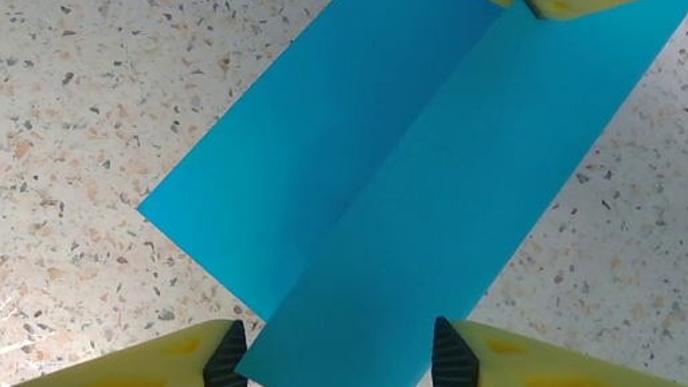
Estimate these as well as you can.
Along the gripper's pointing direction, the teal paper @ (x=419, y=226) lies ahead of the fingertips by 2 centimetres.
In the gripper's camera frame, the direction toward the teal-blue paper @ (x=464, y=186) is up.
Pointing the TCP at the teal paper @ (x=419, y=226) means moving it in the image up.
